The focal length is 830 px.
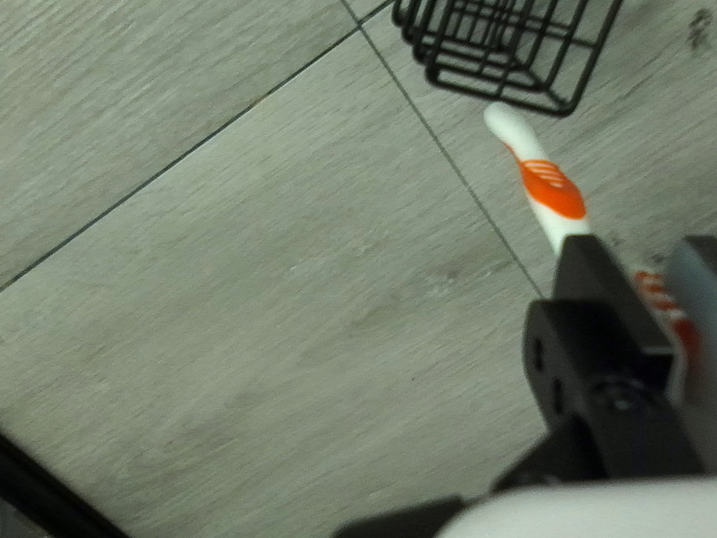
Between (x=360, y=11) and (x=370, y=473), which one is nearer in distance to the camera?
(x=360, y=11)

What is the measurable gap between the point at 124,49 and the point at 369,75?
11.5 centimetres

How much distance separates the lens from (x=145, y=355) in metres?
0.468

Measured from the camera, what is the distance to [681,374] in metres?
0.129

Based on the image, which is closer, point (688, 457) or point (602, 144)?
point (688, 457)

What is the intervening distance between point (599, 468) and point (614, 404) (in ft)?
0.042

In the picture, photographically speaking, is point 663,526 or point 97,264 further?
point 97,264

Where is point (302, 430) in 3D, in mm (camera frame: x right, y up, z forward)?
(-34, -99, 508)

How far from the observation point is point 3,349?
17.92 inches

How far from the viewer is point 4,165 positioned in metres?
0.403

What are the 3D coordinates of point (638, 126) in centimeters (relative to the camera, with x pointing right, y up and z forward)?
(14.2, 7.2, 43.3)

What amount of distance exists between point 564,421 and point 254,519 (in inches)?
17.77

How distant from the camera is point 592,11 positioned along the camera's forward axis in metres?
0.401

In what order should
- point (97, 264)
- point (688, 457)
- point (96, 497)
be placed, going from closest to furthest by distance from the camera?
point (688, 457)
point (97, 264)
point (96, 497)

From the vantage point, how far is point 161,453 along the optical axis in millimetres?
504

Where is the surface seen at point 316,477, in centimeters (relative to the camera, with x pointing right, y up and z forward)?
(-2.7, -13.3, 52.7)

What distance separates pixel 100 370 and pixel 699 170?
346 millimetres

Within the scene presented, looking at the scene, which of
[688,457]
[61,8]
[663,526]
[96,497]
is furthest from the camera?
[96,497]

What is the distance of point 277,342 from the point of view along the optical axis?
0.473 meters

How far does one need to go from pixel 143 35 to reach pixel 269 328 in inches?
6.81

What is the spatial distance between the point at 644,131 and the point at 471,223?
98 mm

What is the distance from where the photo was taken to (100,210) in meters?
0.422

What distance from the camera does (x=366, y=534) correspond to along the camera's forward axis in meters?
0.105
